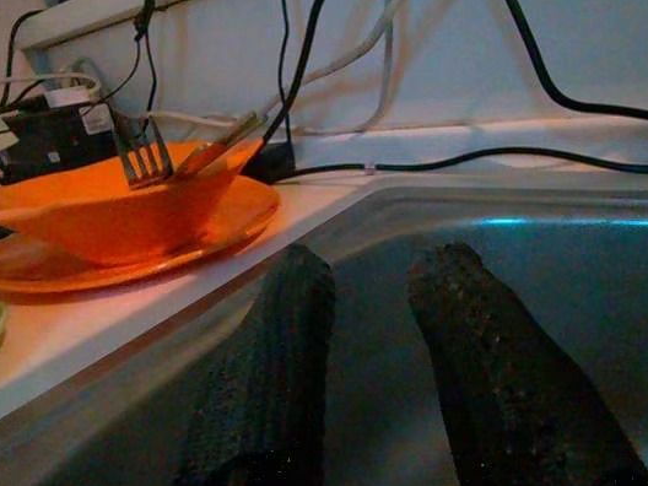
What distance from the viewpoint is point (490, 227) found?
316mm

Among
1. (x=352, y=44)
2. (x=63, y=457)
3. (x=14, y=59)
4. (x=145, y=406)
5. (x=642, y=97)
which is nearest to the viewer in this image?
(x=63, y=457)

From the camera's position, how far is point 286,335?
73 mm

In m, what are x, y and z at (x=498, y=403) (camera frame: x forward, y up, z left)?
(0.062, -0.020, -0.022)

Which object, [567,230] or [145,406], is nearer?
[145,406]

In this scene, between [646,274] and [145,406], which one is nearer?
[145,406]

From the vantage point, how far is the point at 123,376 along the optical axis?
8.88 inches

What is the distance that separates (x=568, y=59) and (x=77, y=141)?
553mm

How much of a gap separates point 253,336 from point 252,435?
0.65 inches

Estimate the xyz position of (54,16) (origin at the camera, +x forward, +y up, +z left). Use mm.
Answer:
(665, 305, 361)

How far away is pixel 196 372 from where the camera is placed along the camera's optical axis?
239mm

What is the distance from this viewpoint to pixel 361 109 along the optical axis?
461 millimetres

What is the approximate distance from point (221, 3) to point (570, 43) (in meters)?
0.345

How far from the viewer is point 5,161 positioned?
0.642 meters

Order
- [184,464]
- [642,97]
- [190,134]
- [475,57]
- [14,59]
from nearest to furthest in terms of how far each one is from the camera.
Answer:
[184,464]
[642,97]
[475,57]
[190,134]
[14,59]

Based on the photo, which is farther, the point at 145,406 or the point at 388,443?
the point at 388,443

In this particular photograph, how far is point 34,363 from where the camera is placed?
250 millimetres

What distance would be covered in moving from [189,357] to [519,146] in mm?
289

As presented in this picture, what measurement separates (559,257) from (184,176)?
9.21 inches

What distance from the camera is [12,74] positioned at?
2.427 feet

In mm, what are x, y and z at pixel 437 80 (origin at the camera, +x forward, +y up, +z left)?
(404, 136, -95)

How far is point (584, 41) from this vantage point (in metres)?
0.326

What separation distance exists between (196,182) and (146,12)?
0.892 feet
